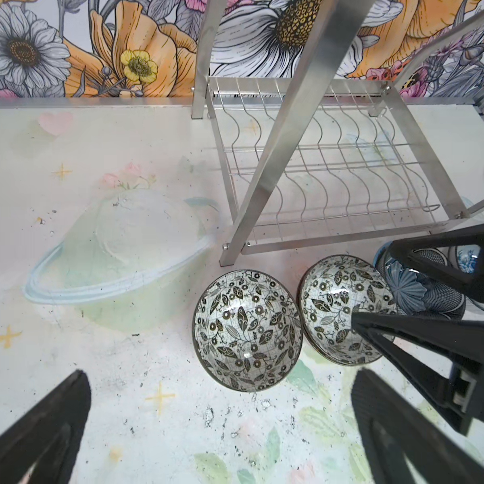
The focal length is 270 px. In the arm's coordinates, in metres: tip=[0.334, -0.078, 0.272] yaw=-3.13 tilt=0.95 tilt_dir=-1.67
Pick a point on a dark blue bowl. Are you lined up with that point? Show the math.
Dark blue bowl: pixel (411, 289)
Where the gripper would land, going straight down: (188, 385)
Gap right in the image ≈ 0.318 m
Gap up in the image ≈ 0.113 m
Image right, in the arm's axes = (cos(yaw), sin(yaw)) = (cos(-3.13), sin(-3.13)) = (-1.000, -0.012)
Image up, in the arm's axes = (-sin(yaw), cos(yaw)) = (0.012, -1.000)
Move = gap right × image right + gap up × image up = 0.318 × (-1.000, -0.012) + 0.113 × (0.012, -1.000) = (-0.317, -0.117) m
Goal = tip + move = (0.334, -0.078) + (-0.317, -0.117) = (0.017, -0.195) m
Distance to move = √((-0.317)² + (-0.117)²) = 0.338 m
Lined up (within 0.02 m)? 0.338 ≥ 0.02, so no
